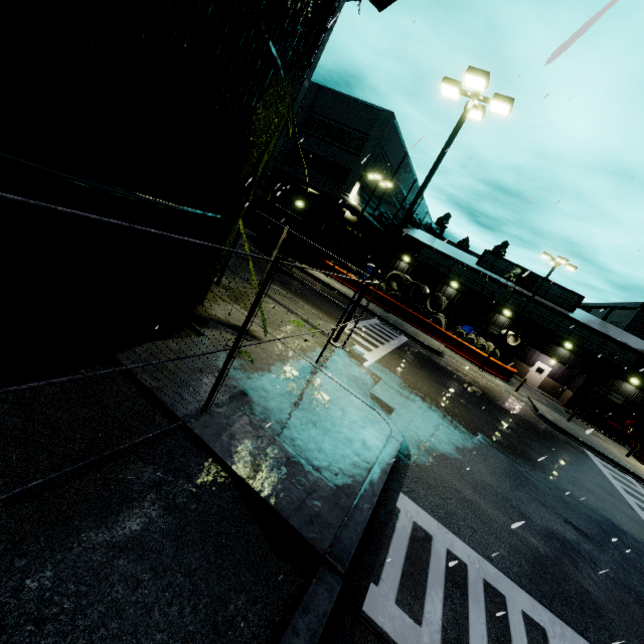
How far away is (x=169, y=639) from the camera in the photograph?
312cm

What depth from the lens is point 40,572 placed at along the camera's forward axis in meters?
2.91

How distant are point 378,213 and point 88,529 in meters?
39.4

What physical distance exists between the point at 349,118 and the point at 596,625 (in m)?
33.9

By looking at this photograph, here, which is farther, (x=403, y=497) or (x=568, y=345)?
(x=568, y=345)

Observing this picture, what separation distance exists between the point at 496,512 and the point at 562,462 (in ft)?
31.9

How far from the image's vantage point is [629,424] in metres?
29.2

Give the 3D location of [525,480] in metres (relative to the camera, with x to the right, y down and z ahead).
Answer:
(6.76, 5.26, 10.68)

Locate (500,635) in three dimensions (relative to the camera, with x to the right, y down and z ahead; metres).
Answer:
(2.69, 4.72, 4.85)

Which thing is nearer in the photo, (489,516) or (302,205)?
(489,516)

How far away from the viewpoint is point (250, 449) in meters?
5.35

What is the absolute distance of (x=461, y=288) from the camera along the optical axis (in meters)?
35.1

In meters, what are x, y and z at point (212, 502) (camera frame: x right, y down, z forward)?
(-1.48, 2.45, 4.36)

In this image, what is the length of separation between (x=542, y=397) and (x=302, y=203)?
2930 centimetres

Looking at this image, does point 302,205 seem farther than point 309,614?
Yes

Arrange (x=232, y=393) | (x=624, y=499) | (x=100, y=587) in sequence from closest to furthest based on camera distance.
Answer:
(x=100, y=587) → (x=232, y=393) → (x=624, y=499)

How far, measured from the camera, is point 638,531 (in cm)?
1159

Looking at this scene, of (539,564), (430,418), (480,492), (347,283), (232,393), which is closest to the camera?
(232,393)

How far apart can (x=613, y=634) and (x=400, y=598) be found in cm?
505

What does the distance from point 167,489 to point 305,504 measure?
6.50 feet

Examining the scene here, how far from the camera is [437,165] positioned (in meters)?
11.2

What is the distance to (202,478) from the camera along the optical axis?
4590mm

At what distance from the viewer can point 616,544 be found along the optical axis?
31.8 feet
